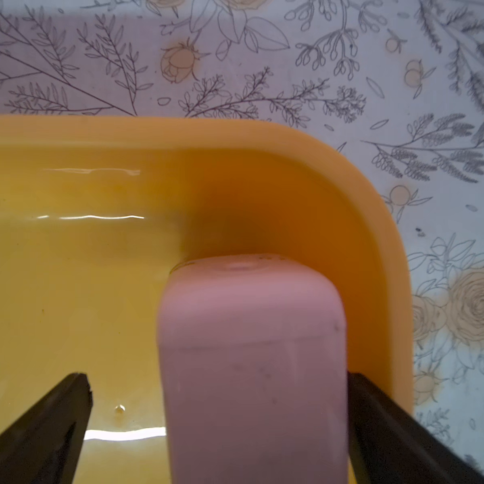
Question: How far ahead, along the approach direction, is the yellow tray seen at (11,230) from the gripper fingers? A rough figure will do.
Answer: 66 mm

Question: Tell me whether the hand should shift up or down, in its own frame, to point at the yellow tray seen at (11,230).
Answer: up

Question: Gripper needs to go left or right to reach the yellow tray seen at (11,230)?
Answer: left

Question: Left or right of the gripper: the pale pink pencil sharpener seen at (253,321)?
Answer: right

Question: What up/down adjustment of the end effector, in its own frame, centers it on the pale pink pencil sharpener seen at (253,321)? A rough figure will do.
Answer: 39 mm up

